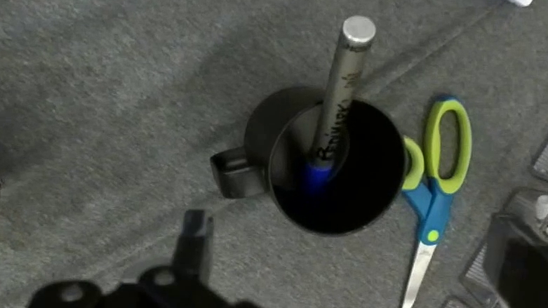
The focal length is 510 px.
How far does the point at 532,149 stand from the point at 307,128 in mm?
233

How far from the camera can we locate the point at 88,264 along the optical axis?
38.5cm

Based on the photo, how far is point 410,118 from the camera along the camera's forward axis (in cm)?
42.0

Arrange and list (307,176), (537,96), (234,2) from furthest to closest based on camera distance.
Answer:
(537,96)
(234,2)
(307,176)

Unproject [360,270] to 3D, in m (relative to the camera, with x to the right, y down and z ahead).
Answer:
(0.074, 0.101, 0.443)

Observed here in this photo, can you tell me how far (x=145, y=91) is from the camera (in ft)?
1.208

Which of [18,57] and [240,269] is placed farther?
[240,269]

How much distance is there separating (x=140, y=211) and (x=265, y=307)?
0.135 metres

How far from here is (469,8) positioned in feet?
1.354

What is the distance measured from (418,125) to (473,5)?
101mm

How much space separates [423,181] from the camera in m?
0.430

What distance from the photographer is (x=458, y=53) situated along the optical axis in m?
0.418

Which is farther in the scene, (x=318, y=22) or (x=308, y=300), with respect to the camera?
(x=308, y=300)

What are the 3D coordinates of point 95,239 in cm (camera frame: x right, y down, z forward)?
(-13.5, 6.5, 38.3)

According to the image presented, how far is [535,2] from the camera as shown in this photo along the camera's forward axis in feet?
1.390

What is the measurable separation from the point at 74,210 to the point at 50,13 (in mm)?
138

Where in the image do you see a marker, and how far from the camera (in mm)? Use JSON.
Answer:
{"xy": [338, 99], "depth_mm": 264}

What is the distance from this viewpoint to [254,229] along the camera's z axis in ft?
1.350
